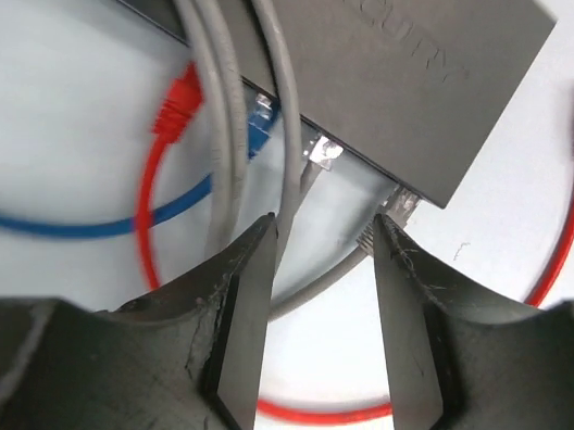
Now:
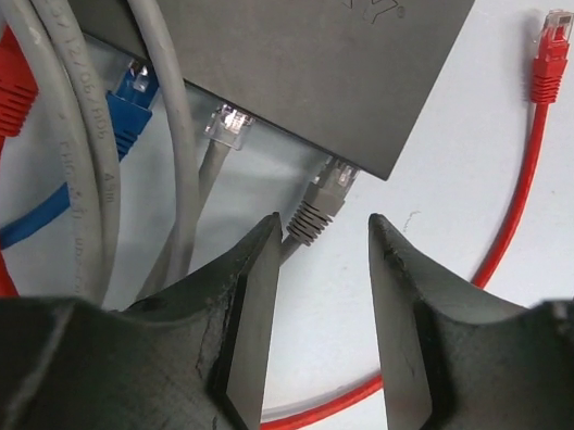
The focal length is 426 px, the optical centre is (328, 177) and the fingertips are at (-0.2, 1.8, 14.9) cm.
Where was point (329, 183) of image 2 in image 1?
[395, 206]
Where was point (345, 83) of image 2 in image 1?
[417, 126]
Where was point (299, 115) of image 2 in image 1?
[379, 147]
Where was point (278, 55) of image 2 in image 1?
[368, 101]
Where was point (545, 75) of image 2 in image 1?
out of view
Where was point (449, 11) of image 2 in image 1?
[506, 75]
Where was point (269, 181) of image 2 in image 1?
[346, 201]
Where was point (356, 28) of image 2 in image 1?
[429, 84]
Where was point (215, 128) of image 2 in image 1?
[313, 152]
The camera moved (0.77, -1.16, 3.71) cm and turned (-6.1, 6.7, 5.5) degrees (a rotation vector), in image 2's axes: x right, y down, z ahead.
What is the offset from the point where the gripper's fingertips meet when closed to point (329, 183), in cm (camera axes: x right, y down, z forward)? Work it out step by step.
In image 1: (395, 206)
Lens distortion: small
Without the rotation = (395, 206) rotated by (6.1, -6.7, -5.5) degrees = (345, 156)
Disparity in y = 156 - 183 = -27 px
Pixels from centre = 156 - 177 = -21 px
Depth = (focal length · move down - pixels from centre · move ahead) / disparity = (426 · (-1.16) - (-21) · 3.71) / (-27) = (-494.16 - (-77.91)) / (-27) = -416.25 / (-27) = 15.4 cm
Right of the camera = (x - centre x) · depth / focal length = (329 - 328) · 15.4 / 426 = 0.0 cm
Down from the camera = (y - centre y) · depth / focal length = (183 - 177) · 15.4 / 426 = 0.2 cm
Offset = (right, down, depth) - fingertips = (0.0, 0.2, 15.4) - (-0.2, 1.8, 14.9) = (0.2, -1.6, 0.5) cm
If I closed now, would that point be between the fingertips? maybe
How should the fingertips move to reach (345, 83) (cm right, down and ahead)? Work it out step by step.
In image 1: (417, 126)
Lens distortion: small
Without the rotation = (417, 126) rotated by (6.1, -6.7, -5.5) degrees = (360, 74)
Disparity in x = 360 - 345 = 15 px
Pixels from centre = 360 - 328 = 32 px
Depth = (focal length · move right - pixels from centre · move ahead) / disparity = (426 · 0.77 - 32 · 3.71) / 15 = (328.02 - 118.72) / 15 = 209.3 / 15 = 14.0 cm
Right of the camera = (x - centre x) · depth / focal length = (345 - 328) · 14.0 / 426 = 0.6 cm
Down from the camera = (y - centre y) · depth / focal length = (83 - 177) · 14.0 / 426 = -3.1 cm
Offset = (right, down, depth) - fingertips = (0.6, -3.1, 14.0) - (-0.2, 1.8, 14.9) = (0.8, -4.9, -0.9) cm
If I closed now, would that point be between the fingertips? no
